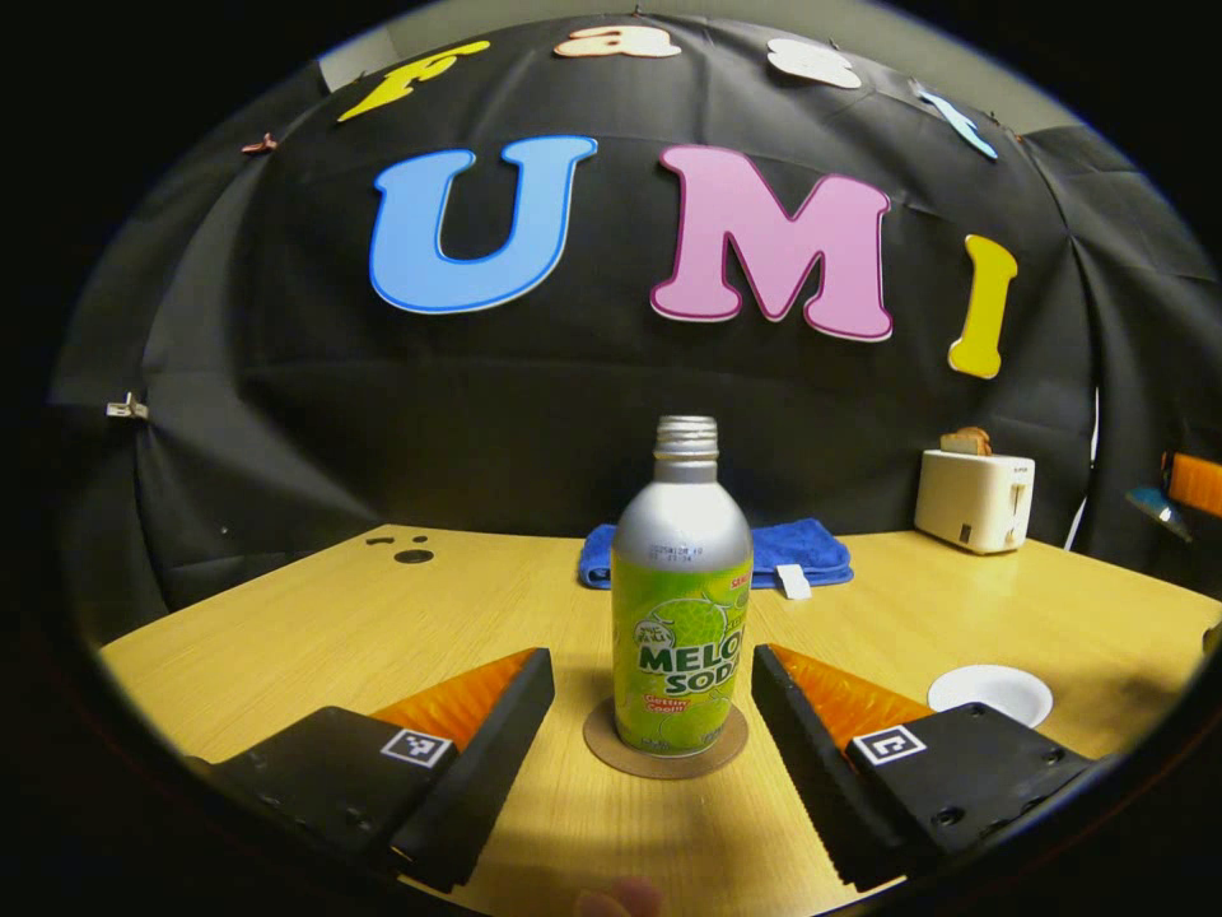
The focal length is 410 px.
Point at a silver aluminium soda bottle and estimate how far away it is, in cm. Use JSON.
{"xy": [681, 599], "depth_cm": 14.3}
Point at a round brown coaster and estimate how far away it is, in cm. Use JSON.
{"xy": [665, 767], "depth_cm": 15.1}
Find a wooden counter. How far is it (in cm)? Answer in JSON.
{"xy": [346, 637], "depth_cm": 24.1}
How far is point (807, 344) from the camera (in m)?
0.479
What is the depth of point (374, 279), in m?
0.382
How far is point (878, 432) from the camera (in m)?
0.531
